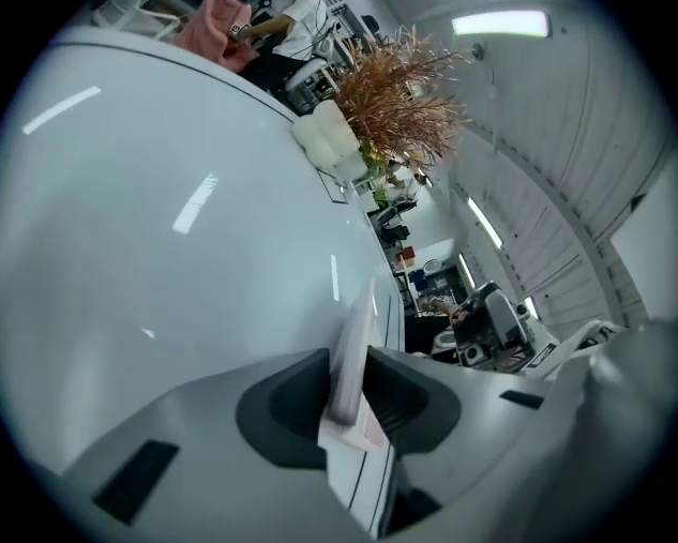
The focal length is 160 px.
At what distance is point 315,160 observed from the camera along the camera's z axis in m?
0.23

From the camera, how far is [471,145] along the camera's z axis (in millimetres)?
1832

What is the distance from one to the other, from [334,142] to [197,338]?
268 millimetres

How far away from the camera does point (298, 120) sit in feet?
0.63

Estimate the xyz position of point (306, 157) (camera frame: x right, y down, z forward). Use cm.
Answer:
(-5.2, -18.2, 22.7)

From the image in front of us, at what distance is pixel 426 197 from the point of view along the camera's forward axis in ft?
10.41

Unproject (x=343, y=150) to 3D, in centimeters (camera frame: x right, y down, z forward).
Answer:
(0.6, -18.5, 21.4)

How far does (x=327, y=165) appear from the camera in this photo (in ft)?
0.79

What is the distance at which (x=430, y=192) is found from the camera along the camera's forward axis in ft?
10.29

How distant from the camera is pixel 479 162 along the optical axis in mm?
1884

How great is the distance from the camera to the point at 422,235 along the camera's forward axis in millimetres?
3380
